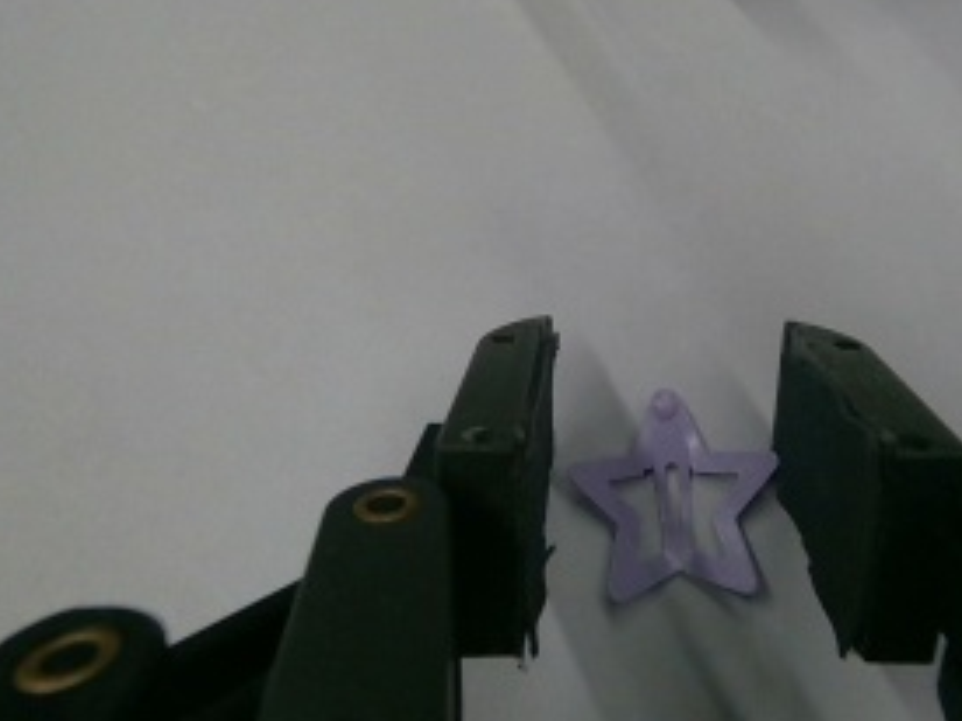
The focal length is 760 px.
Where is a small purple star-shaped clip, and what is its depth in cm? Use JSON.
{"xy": [669, 456], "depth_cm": 10.9}
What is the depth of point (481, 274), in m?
0.124
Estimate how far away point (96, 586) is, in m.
0.102
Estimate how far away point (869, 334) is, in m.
0.119
